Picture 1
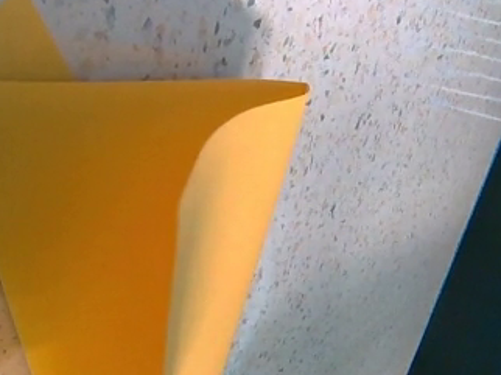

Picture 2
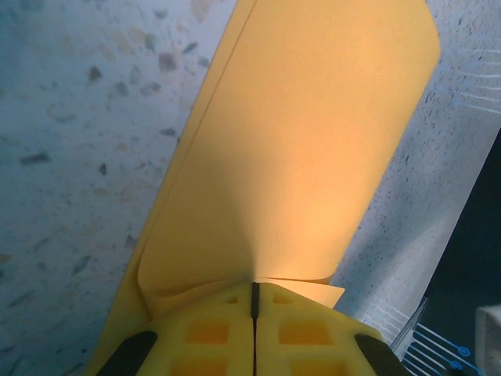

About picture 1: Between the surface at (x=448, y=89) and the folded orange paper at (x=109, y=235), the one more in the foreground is the folded orange paper at (x=109, y=235).
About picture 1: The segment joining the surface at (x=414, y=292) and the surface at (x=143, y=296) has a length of 39.3 centimeters.
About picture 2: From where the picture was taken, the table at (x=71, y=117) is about 4.3 centimeters away.
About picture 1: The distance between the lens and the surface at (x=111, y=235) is 9.4 centimeters.
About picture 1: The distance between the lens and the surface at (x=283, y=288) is 21.1 centimeters.
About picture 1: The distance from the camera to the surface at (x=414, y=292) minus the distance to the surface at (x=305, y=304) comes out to 22.6 centimeters.
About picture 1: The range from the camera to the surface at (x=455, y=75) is 32.3 centimeters.
